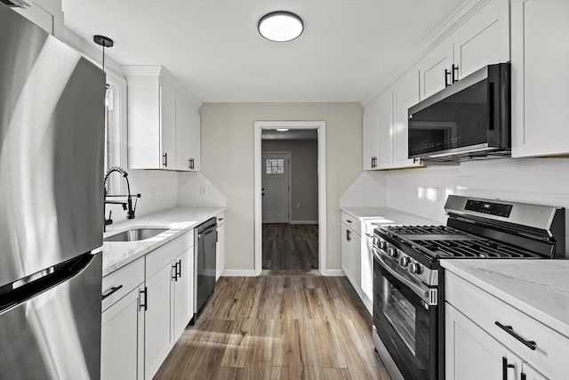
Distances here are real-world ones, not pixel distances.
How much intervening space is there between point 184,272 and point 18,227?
2.09 metres

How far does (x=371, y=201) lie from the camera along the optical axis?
4160 mm

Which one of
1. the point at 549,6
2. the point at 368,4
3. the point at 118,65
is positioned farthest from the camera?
the point at 118,65

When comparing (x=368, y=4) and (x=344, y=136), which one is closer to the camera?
(x=368, y=4)

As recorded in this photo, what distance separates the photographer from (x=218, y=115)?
4.16 metres

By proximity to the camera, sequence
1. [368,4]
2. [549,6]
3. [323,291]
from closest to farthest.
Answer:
[549,6] → [368,4] → [323,291]

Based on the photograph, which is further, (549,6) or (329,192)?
(329,192)

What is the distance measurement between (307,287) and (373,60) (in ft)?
8.40

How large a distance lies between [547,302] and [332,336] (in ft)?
6.09

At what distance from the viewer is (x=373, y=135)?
368 cm

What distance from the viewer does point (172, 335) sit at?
7.36ft

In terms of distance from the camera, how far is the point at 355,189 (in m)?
4.17

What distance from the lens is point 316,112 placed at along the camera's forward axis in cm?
416

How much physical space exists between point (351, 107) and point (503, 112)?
9.18ft

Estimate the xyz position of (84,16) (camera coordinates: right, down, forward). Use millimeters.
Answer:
(-1264, -1093, 1975)

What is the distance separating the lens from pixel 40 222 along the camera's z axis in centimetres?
65

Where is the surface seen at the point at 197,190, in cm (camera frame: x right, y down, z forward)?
(-116, 0, 418)

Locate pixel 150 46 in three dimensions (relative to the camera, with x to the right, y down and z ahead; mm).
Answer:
(-1035, -1107, 2422)

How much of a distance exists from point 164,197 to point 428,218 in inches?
114

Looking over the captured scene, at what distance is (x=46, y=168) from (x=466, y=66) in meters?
2.08

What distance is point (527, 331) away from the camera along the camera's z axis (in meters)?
0.97

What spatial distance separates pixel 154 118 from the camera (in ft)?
9.52

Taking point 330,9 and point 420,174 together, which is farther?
point 420,174
